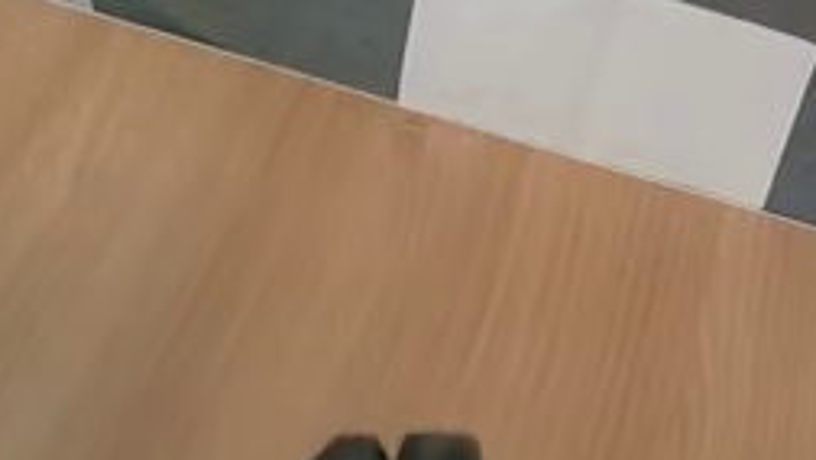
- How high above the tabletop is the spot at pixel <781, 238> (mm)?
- 0mm
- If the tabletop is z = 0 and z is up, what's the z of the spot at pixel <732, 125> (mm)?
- 30mm
